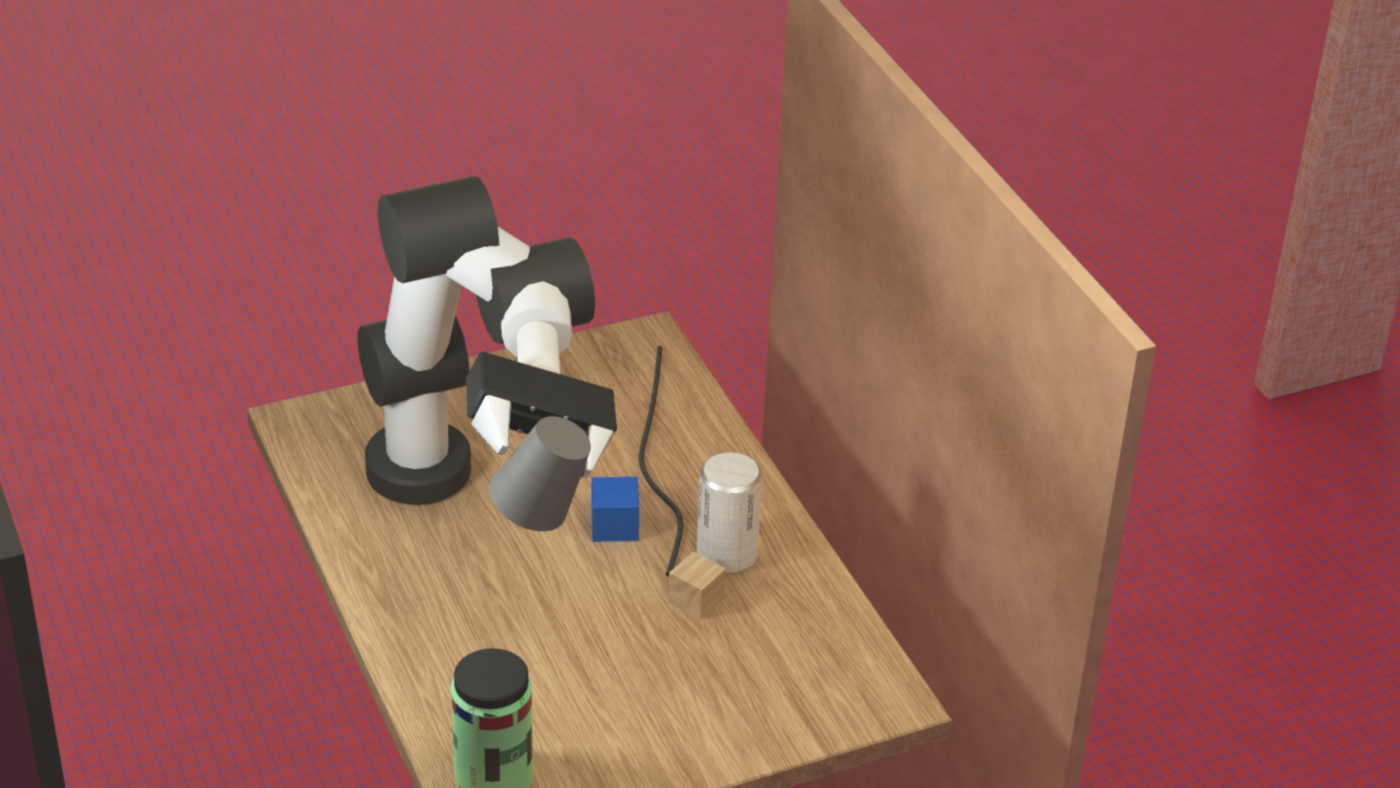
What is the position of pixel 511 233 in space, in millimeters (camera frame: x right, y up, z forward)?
(-332, 283, 4576)

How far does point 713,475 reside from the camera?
2747 millimetres

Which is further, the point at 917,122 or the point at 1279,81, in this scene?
the point at 1279,81

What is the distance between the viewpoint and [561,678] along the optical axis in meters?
2.675

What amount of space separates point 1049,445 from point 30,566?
184.4 centimetres

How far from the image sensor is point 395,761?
3.578m

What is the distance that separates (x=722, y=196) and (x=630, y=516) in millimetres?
1933

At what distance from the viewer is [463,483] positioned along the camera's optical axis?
2898 mm

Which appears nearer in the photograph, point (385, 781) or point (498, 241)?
point (498, 241)

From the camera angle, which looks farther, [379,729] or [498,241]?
[379,729]

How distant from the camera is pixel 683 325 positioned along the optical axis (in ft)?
14.370

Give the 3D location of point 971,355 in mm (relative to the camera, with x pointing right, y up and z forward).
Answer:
(287, 41, 2746)

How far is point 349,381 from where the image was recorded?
4234 mm

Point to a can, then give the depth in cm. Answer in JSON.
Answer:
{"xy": [729, 511], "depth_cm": 274.8}

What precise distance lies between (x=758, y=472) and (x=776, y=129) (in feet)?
7.196

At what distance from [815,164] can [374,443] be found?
60.4 centimetres

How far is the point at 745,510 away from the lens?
9.029 ft

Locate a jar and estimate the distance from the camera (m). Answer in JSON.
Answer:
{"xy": [492, 721], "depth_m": 2.460}

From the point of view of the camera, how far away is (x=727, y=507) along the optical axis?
274.4 cm
